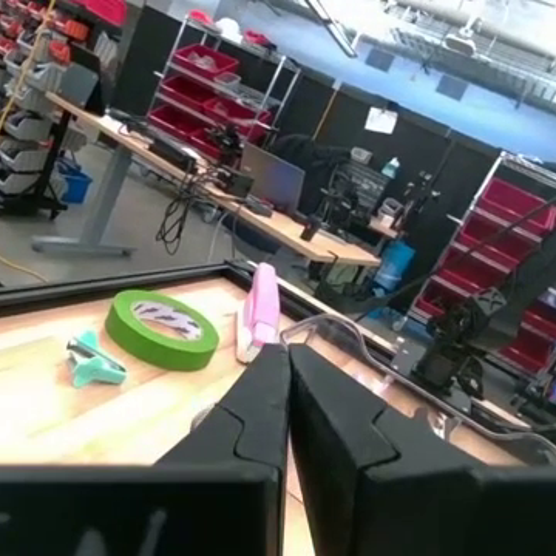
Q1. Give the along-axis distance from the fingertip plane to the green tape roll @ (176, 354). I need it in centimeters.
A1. 34.2

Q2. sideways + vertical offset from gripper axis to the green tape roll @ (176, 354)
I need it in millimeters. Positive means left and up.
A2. [79, -179]

